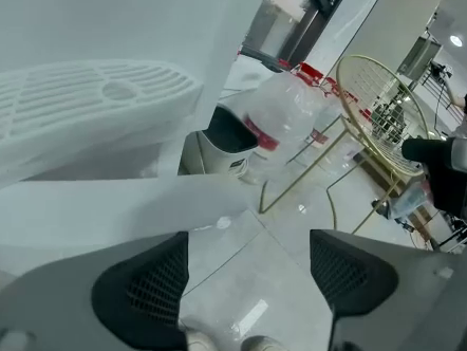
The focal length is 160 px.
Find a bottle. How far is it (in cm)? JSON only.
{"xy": [281, 111], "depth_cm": 51.1}
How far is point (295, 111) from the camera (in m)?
0.49
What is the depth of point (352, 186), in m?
1.16
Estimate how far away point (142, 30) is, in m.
0.07
